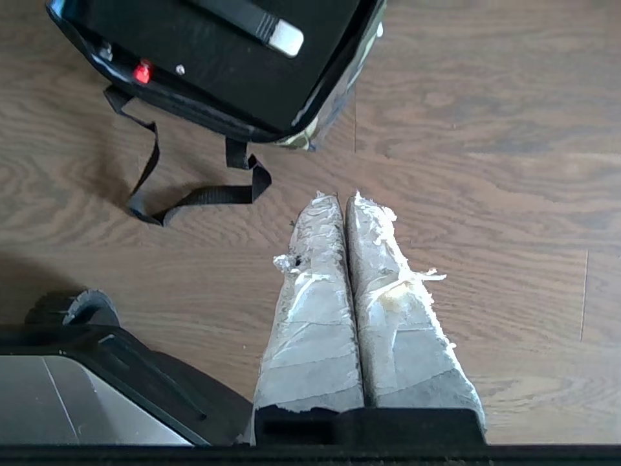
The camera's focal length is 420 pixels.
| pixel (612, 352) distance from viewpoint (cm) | 58 |
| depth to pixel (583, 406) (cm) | 59 |
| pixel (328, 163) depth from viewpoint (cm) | 57 |
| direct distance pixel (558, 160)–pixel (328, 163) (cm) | 31 |
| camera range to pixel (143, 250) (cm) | 59 |
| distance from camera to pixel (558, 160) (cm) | 56 |
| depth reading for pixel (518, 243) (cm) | 57 |
